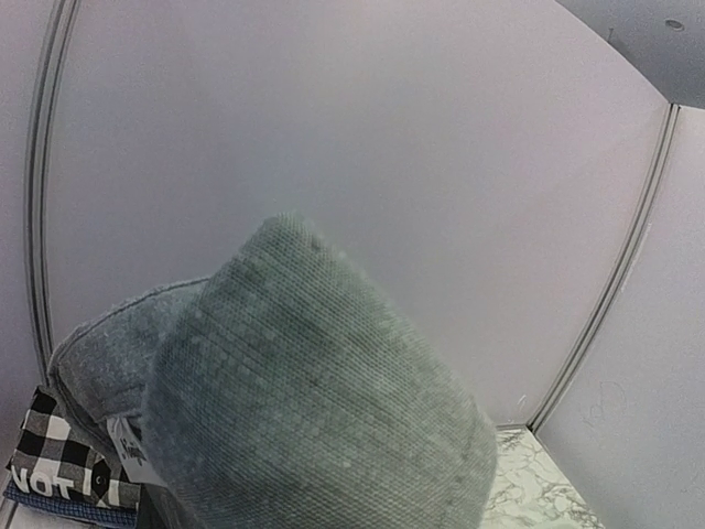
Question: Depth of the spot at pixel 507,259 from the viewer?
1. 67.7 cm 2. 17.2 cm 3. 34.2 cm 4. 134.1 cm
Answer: 1.

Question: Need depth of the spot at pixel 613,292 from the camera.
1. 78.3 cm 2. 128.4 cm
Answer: 1.

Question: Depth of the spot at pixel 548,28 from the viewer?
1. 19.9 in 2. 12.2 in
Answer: 1.

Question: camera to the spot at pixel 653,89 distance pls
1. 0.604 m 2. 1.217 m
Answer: 1.

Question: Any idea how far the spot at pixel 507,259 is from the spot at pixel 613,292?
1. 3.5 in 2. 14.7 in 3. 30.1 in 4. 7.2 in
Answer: 2.

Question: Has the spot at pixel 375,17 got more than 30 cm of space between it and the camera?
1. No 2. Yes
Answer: 2.

